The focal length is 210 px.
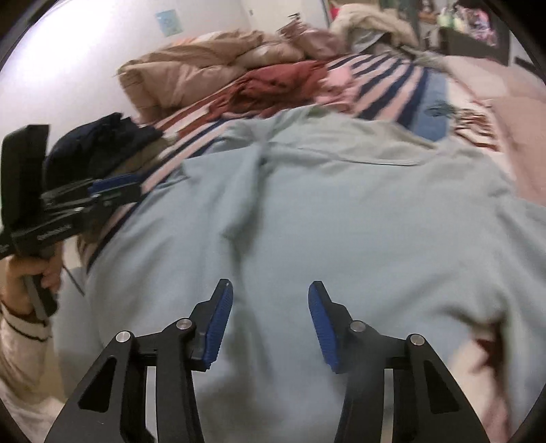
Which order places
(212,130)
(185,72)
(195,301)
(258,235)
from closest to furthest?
(195,301) → (258,235) → (212,130) → (185,72)

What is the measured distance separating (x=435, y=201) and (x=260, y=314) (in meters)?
0.182

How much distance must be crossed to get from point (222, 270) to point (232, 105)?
367 millimetres

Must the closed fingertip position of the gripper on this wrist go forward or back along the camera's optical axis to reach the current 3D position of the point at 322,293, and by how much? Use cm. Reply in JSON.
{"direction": "back", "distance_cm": 2.8}

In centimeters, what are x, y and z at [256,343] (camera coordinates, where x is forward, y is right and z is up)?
(12.5, -0.8, -7.4)

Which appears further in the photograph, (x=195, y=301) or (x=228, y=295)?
(x=195, y=301)

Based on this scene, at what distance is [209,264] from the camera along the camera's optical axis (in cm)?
17.4

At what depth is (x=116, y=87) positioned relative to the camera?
1168 mm

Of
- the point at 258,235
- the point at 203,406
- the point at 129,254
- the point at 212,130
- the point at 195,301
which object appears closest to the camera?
the point at 203,406

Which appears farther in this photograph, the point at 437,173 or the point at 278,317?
the point at 437,173

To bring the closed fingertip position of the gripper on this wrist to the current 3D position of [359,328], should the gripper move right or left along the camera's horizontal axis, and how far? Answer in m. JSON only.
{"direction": "right", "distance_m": 0.035}

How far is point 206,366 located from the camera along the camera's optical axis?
61 millimetres

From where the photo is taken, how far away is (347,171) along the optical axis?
201 millimetres

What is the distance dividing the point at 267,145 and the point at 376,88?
1.195 ft

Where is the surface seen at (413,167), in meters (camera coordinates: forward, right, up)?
(0.179, 0.155, 0.069)

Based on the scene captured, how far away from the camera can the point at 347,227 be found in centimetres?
16.2

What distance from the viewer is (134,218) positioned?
0.256 metres

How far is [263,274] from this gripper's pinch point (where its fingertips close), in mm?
28

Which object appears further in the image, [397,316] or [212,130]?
[212,130]

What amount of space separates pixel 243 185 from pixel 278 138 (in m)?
0.104

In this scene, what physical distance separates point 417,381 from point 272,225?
158 mm

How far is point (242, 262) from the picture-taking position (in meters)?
0.167

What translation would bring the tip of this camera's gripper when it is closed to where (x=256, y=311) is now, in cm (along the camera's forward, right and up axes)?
(1.0, -1.0, -1.9)

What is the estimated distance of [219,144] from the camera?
25.6 centimetres

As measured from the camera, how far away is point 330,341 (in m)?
0.074

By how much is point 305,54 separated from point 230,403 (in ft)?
3.607

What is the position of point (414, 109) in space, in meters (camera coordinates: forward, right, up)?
(0.279, 0.279, 0.236)
